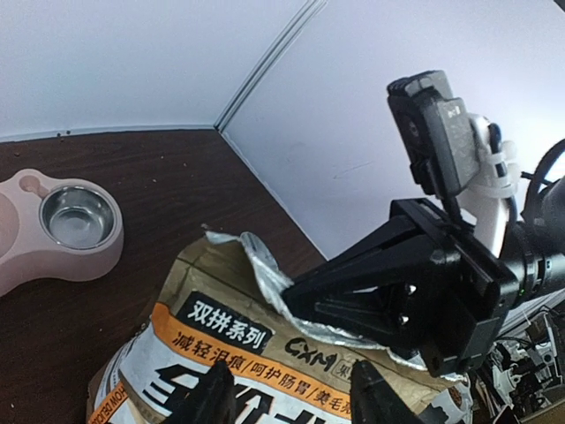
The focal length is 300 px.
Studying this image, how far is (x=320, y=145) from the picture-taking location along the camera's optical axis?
0.793 m

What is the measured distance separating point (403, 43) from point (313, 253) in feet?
1.959

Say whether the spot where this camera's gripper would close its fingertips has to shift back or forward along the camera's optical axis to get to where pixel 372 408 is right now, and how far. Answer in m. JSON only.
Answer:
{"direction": "back", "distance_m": 0.025}

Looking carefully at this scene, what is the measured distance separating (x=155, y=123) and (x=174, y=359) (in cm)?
70.2

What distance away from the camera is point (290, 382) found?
0.164m

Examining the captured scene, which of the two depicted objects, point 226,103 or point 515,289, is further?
point 226,103

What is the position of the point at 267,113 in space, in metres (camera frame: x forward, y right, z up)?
(0.844, -0.069, 0.319)

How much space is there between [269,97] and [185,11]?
1.269 feet

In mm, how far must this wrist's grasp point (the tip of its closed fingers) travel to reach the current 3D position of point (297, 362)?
77

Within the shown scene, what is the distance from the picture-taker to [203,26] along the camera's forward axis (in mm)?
545

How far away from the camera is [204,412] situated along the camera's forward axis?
0.204ft

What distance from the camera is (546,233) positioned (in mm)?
141

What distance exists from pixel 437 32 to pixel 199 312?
2.575 feet

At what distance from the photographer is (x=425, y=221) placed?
15.3cm

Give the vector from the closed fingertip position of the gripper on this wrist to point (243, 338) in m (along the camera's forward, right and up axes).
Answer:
(0.063, -0.027, -0.013)

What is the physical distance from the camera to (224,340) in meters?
0.155

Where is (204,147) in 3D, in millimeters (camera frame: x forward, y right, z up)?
(763, -231, 199)

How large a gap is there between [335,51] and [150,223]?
629 millimetres

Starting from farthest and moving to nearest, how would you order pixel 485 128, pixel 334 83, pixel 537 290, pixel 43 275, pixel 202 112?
1. pixel 202 112
2. pixel 334 83
3. pixel 43 275
4. pixel 537 290
5. pixel 485 128

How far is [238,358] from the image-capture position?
15.7cm

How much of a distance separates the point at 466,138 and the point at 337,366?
0.147 m

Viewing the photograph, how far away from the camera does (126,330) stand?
34.8 centimetres

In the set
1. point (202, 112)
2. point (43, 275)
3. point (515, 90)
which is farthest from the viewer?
point (202, 112)

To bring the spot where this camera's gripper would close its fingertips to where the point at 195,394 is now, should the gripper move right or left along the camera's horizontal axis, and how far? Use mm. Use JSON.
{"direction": "left", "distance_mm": 27}

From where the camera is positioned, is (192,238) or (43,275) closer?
(43,275)

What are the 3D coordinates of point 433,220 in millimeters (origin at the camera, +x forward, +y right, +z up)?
(155, 81, 0)

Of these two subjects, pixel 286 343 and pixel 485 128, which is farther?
pixel 286 343
